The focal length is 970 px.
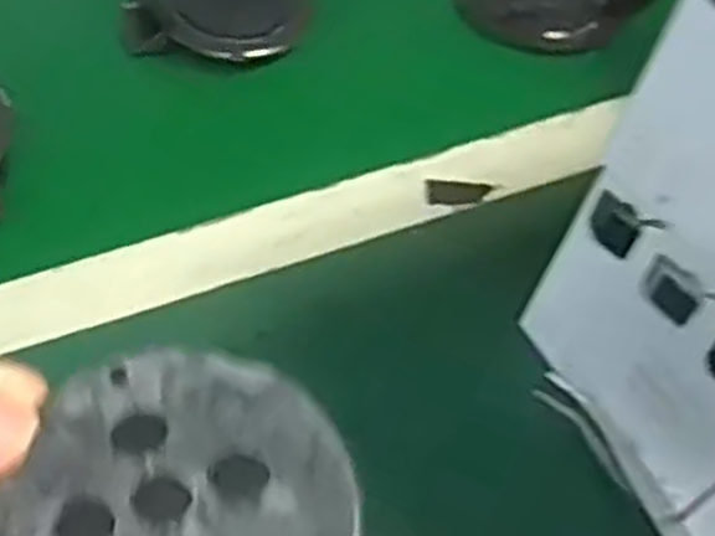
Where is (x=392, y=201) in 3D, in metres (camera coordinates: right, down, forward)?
(0.012, -0.032, 0.489)

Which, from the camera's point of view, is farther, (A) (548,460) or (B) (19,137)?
(B) (19,137)

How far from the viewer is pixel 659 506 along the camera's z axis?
0.410m

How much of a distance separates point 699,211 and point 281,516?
0.726 ft

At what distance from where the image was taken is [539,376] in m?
0.437

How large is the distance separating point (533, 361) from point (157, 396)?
287 mm

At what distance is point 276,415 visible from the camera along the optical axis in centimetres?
17.1

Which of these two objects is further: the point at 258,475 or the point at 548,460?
the point at 548,460

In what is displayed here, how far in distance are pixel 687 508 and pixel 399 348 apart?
116 mm

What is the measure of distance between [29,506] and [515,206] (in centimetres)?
36.4

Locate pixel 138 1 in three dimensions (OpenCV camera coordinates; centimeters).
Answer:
(-12.6, -15.4, 54.7)

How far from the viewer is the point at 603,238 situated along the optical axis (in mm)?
388

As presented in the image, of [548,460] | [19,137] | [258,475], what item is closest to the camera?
[258,475]

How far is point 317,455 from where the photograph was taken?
0.167 m

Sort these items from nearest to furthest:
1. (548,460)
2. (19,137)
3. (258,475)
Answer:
(258,475) < (548,460) < (19,137)

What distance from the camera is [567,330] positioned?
424 millimetres

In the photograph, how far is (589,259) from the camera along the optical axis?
40.0 cm

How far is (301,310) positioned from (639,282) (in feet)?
0.438

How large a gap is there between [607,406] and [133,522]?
0.288 m

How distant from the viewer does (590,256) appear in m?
0.399

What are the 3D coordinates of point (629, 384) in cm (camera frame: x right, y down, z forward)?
(9.3, 4.3, 40.1)

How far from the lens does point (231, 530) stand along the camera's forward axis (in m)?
0.158
